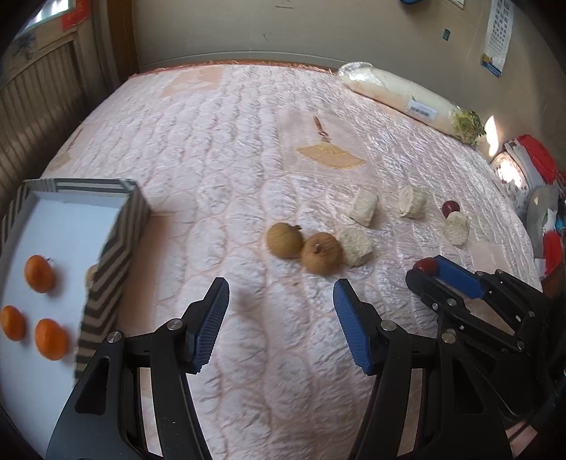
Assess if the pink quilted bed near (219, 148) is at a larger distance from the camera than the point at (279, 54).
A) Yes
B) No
B

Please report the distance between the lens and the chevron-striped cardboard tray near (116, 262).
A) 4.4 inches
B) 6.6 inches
A

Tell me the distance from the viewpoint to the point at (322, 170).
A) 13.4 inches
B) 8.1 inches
B

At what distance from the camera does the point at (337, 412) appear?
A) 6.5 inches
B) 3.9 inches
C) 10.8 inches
B

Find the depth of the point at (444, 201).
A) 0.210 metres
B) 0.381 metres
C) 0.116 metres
A

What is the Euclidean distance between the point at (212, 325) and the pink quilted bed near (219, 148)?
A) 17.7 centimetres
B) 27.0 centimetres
A

